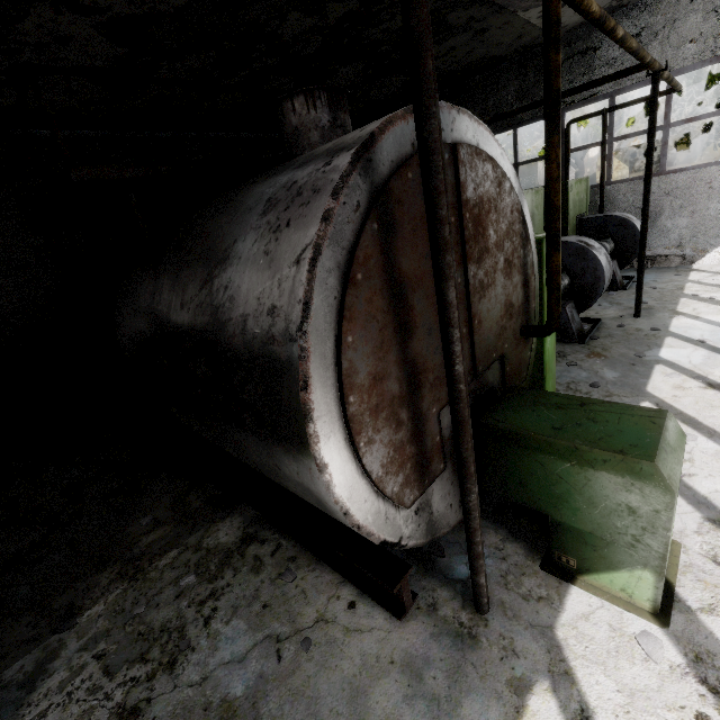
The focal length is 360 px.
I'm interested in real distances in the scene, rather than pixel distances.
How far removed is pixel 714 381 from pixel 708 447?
5.64 ft

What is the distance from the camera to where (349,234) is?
2.07 metres

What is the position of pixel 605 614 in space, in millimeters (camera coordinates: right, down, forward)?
(1847, 1915, 2705)

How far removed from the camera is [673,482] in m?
2.29

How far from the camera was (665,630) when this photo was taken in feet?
8.34

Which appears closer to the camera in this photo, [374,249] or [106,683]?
[374,249]

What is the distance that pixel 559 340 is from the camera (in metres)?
7.37

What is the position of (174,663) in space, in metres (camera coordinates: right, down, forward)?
(-1.54, 2.52, 3.00)

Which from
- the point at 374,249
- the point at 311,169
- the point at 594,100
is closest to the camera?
the point at 374,249

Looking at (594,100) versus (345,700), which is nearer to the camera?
(345,700)

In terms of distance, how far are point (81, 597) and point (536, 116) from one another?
15.8m

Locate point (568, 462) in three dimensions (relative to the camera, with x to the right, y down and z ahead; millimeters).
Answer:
(1526, 753, 2633)

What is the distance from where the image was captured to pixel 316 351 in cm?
199

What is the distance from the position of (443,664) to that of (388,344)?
236 centimetres

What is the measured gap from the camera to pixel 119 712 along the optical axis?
108 inches

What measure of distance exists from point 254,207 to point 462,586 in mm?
3525

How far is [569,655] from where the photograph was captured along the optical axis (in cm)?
252

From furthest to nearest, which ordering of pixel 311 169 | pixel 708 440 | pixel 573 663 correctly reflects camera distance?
pixel 708 440 > pixel 573 663 > pixel 311 169

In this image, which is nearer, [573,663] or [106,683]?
[573,663]

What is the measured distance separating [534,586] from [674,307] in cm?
793

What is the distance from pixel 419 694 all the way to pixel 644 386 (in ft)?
16.9

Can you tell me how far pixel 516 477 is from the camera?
300 centimetres

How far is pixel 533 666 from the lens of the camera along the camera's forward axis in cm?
250
